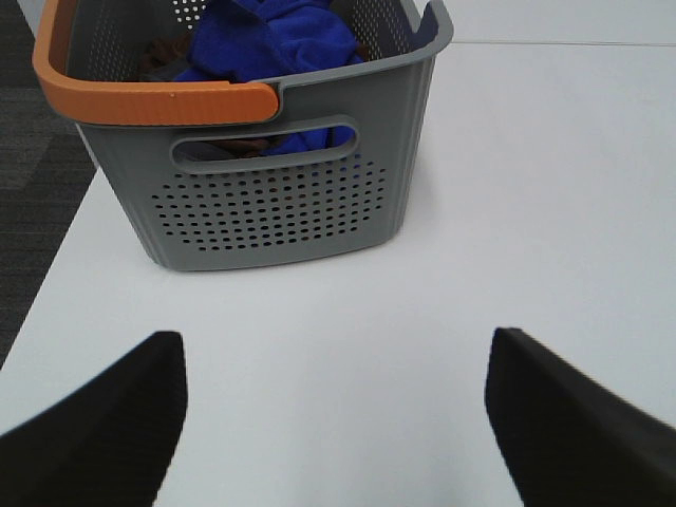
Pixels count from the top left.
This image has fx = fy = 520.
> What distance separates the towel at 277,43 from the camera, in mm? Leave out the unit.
468
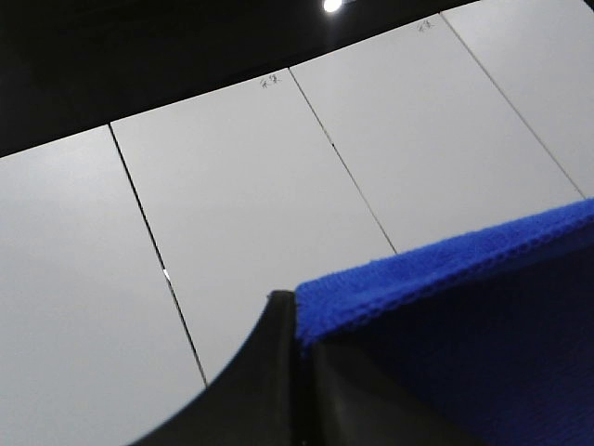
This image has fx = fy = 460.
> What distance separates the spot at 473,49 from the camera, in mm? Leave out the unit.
1116
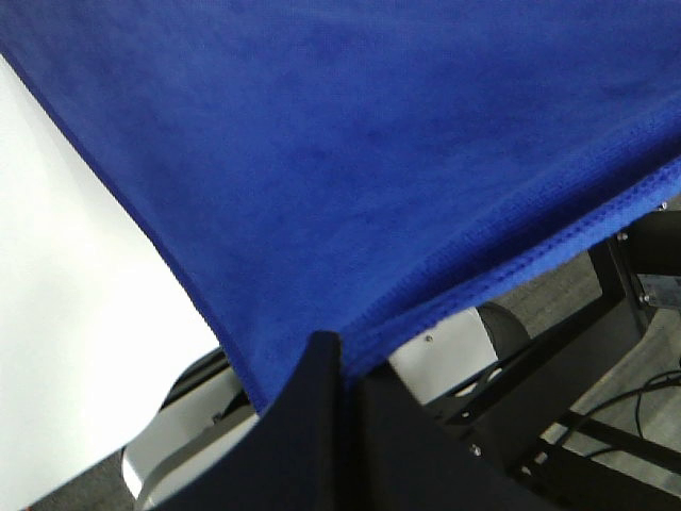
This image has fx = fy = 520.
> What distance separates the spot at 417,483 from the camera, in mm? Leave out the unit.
64
